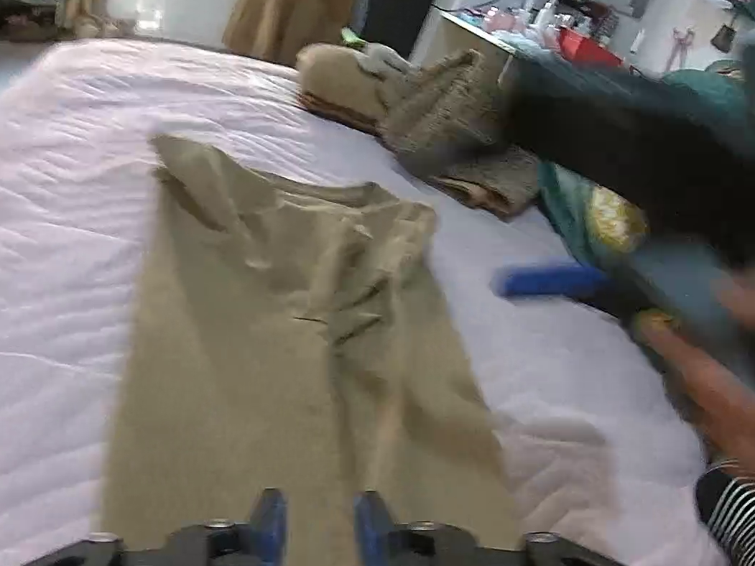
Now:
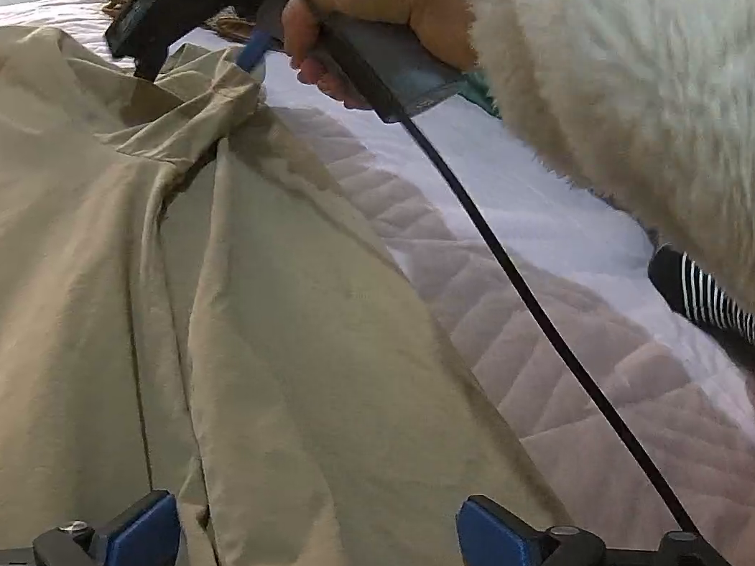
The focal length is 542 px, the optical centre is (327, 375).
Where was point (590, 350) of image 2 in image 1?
[617, 549]
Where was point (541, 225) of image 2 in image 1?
[616, 429]
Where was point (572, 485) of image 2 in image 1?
out of view
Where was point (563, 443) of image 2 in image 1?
out of view
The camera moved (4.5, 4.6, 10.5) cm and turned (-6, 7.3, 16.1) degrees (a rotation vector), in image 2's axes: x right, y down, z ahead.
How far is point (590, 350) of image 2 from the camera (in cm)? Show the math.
In image 1: (617, 549)
Lens distortion: too large to triangulate
Estimated depth ~ 27.4 cm
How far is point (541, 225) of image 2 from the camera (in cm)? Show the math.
In image 1: (616, 429)
Lens distortion: too large to triangulate
Estimated depth ~ 37.1 cm
